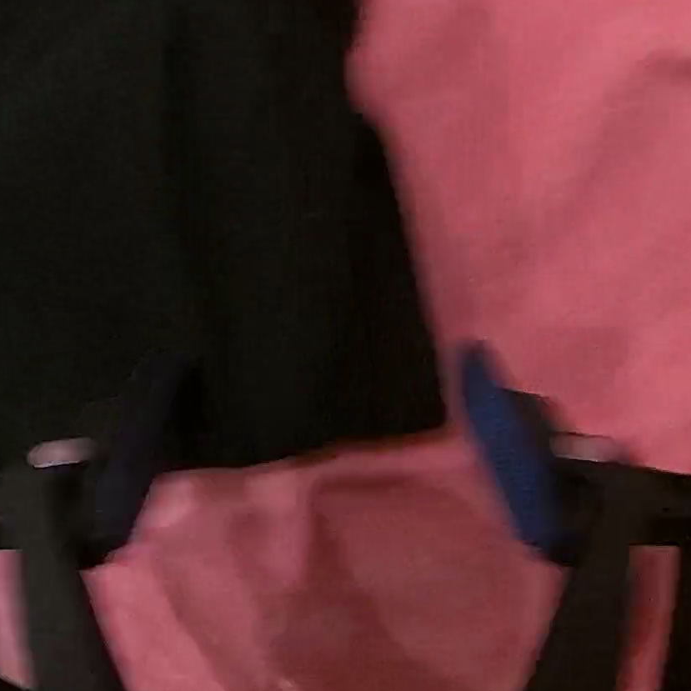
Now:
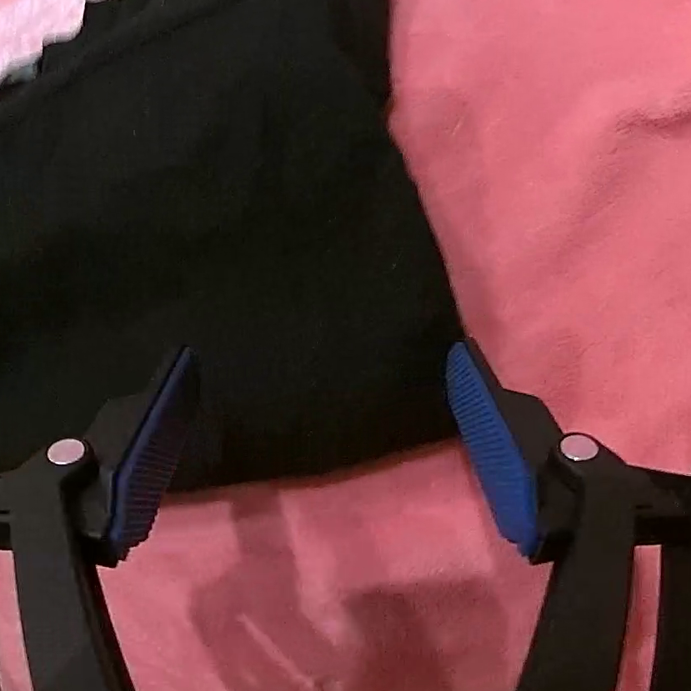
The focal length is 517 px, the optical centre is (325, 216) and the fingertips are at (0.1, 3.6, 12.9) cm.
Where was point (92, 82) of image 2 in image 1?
[19, 4]
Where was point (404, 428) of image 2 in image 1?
[392, 414]
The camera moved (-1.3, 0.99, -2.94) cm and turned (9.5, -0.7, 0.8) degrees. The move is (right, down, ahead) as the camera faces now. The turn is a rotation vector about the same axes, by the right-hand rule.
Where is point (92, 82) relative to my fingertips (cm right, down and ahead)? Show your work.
Match in image 1: (19, 4)
Lens distortion: too large to triangulate
Depth ≈ 21.3 cm
Right of the camera ≈ -10.6 cm
Down from the camera ≈ -6.1 cm
Offset = (right, down, depth) − fingertips = (-10.6, -6.1, 21.3) − (0.1, 3.6, 12.9) = (-10.7, -9.7, 8.4) cm
Would closing now pinch that exact spot? no
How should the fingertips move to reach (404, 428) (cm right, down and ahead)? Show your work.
Match in image 1: (392, 414)
Lens distortion: large, but it has little effect on this depth
With the camera's turn undone = (392, 414) rotated by (-9.5, 0.7, -0.8) degrees = (408, 519)
Disparity in y = 519 − 428 = 91 px
Pixels from centre = 519 − 216 = 303 px
Depth = (focal length × move down − pixels from centre × move ahead) ÷ disparity = (517 × 0.99 − 303 × (-2.94)) ÷ 91 = (511.83 − (-890.82)) ÷ 91 = 1402.65 ÷ 91 = 15.4 cm
Right of the camera ≈ 2.5 cm
Down from the camera ≈ 6.8 cm
Offset = (right, down, depth) − fingertips = (2.5, 6.8, 15.4) − (0.1, 3.6, 12.9) = (2.4, 3.2, 2.5) cm
Would closing now pinch that exact spot? no
